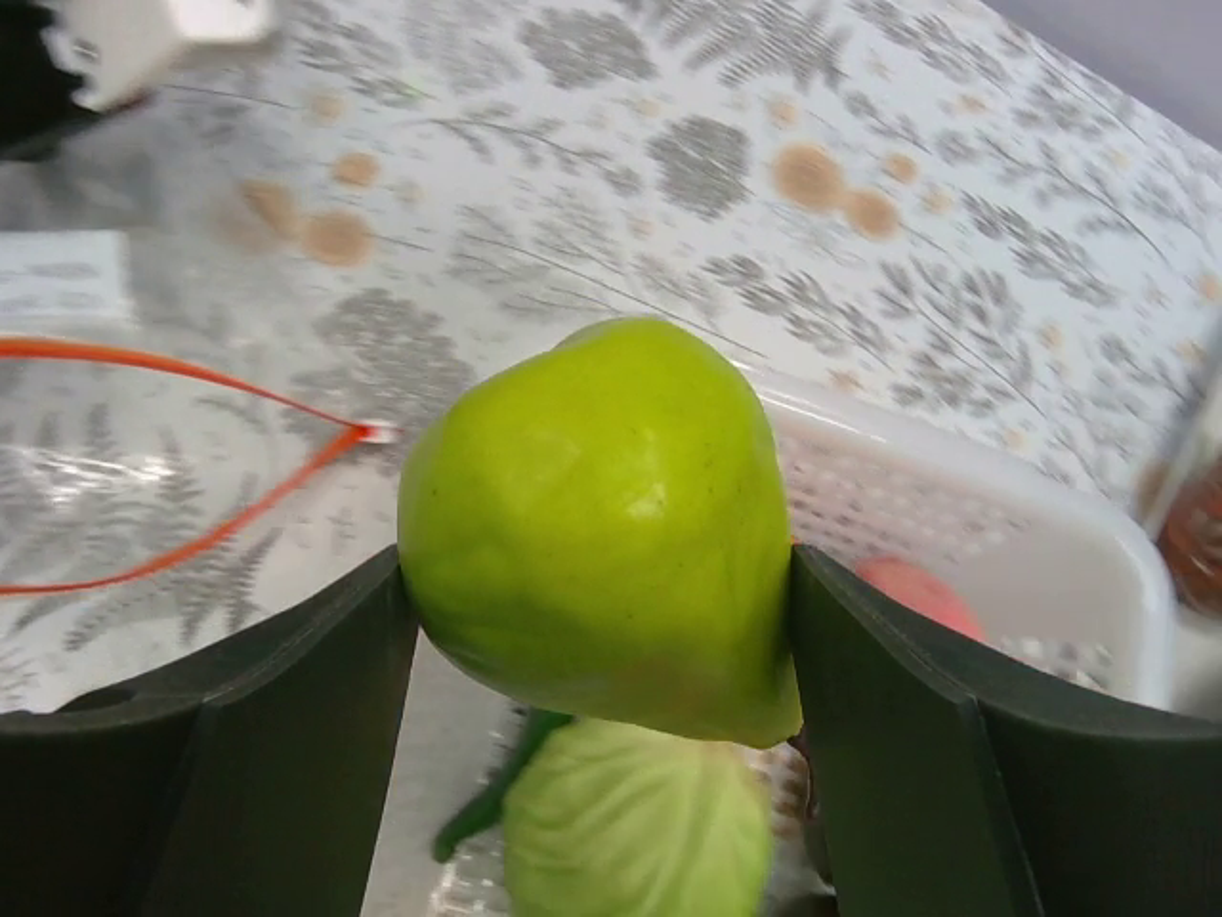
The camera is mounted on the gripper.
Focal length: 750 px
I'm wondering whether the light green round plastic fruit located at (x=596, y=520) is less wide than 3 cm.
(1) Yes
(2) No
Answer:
(2)
